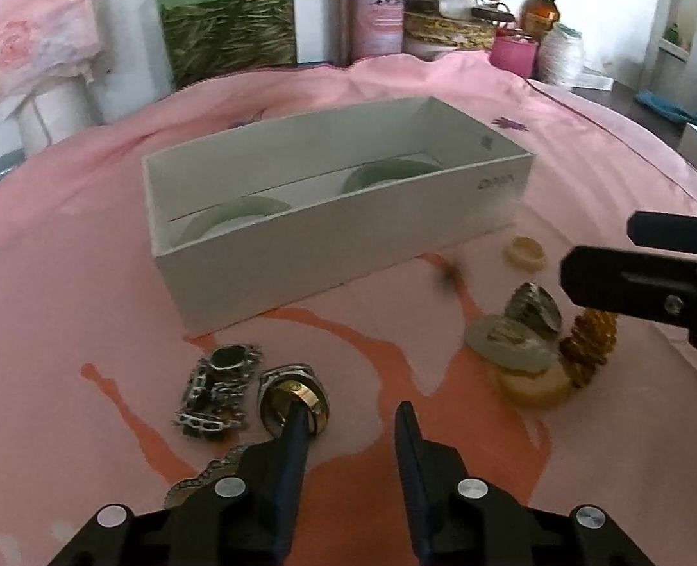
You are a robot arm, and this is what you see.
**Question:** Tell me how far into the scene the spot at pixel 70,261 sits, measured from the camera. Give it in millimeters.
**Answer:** 191 mm

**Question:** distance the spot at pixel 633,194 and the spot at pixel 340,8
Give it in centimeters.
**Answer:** 33.8 cm

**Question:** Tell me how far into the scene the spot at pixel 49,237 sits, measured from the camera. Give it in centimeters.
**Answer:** 20.7 cm

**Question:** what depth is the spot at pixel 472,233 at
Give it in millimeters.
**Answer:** 201 mm

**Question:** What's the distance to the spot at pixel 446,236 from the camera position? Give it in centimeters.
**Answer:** 19.2 cm

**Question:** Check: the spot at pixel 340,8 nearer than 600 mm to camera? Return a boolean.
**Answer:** True

